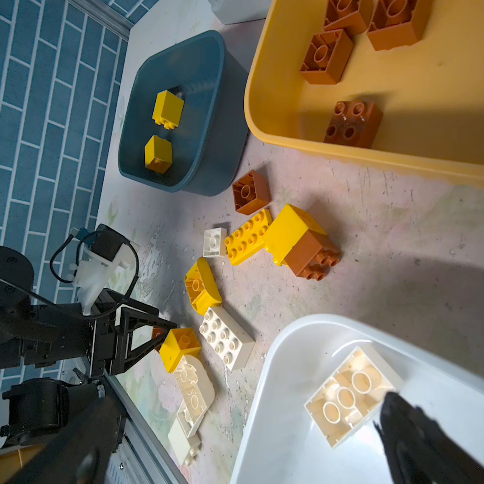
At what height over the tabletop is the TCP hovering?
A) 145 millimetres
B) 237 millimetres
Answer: A
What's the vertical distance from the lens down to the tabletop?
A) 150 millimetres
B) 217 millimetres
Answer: B
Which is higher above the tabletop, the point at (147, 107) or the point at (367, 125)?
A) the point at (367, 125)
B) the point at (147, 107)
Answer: B
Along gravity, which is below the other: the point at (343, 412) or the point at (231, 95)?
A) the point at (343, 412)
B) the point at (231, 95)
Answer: A
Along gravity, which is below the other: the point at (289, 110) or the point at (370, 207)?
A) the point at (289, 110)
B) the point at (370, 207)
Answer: B
